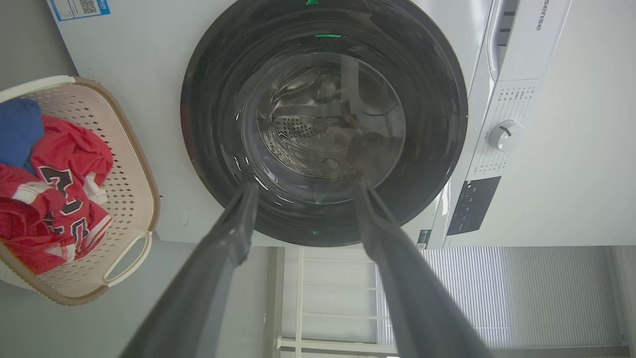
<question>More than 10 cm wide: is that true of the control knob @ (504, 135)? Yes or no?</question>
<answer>No</answer>
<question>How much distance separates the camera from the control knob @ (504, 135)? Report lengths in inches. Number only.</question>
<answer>17</answer>
